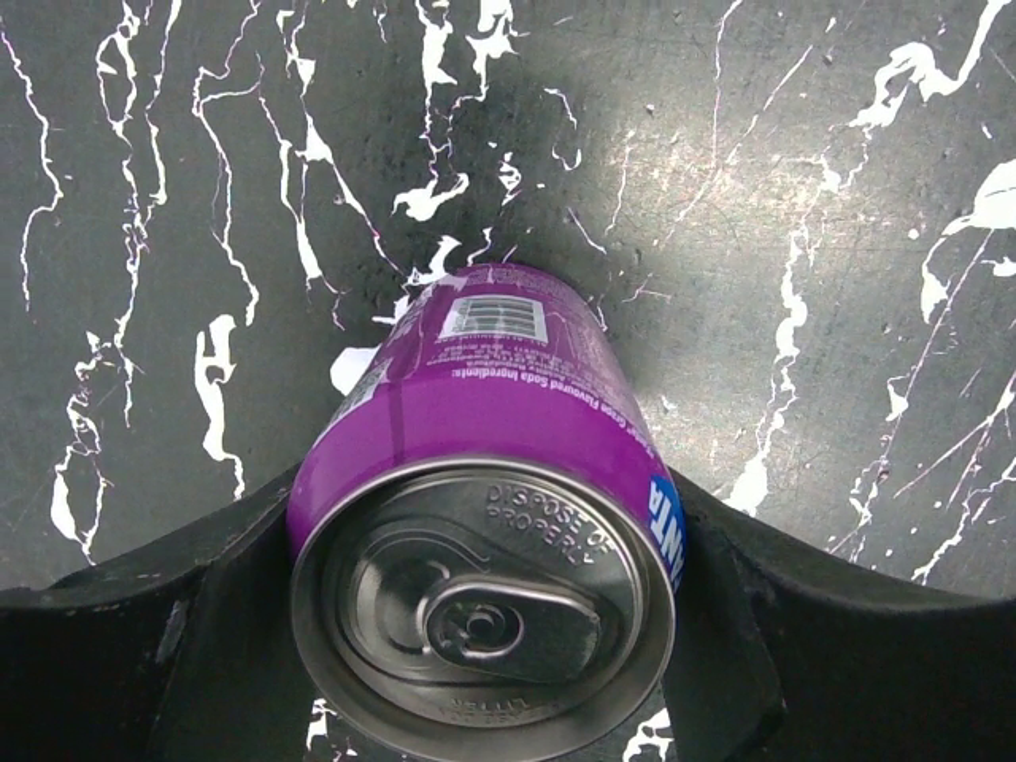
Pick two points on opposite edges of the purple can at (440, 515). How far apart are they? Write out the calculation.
Real span ≈ 6.0 cm
Edges: (287, 523), (678, 504)
Apparent span = √((678 - 287)² + (523 - 504)²) = 391 px
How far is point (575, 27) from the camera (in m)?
0.162
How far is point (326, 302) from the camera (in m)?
0.192
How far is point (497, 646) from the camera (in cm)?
8.9
